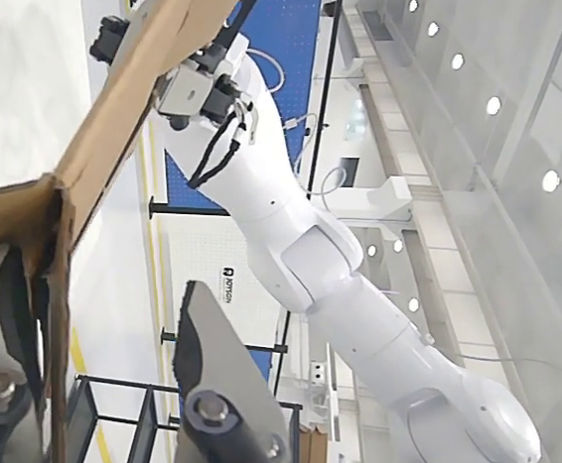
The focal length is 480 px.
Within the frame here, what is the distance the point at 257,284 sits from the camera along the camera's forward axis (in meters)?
4.004

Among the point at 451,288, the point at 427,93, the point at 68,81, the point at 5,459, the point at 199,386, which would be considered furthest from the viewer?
the point at 427,93

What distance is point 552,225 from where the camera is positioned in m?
4.983

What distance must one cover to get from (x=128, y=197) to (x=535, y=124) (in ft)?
12.911

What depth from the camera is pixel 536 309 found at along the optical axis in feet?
16.187

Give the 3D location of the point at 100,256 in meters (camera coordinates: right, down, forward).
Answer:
(-0.939, 0.117, 2.459)

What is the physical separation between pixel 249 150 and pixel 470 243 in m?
5.661

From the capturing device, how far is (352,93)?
657.0 cm

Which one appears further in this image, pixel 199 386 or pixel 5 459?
pixel 199 386

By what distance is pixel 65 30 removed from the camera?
0.528 metres

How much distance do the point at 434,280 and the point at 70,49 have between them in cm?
544.6

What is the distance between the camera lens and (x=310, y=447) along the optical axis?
2075 millimetres

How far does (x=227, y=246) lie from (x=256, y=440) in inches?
148.71

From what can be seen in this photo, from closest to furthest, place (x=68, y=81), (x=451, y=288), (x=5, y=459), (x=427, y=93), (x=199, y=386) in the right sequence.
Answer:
1. (x=5, y=459)
2. (x=199, y=386)
3. (x=68, y=81)
4. (x=451, y=288)
5. (x=427, y=93)

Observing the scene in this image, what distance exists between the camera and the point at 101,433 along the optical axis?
2565 millimetres

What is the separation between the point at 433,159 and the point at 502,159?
85.6 centimetres

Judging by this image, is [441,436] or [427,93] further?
[427,93]

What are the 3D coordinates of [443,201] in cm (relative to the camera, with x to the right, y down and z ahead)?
(170.8, -29.9, 611.1)

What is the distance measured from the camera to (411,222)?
611.4cm

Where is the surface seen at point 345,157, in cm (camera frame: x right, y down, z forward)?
(71.2, -86.6, 634.2)

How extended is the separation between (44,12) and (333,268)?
42.5 cm

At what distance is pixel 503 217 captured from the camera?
545.4 centimetres

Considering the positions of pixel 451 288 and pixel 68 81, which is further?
pixel 451 288
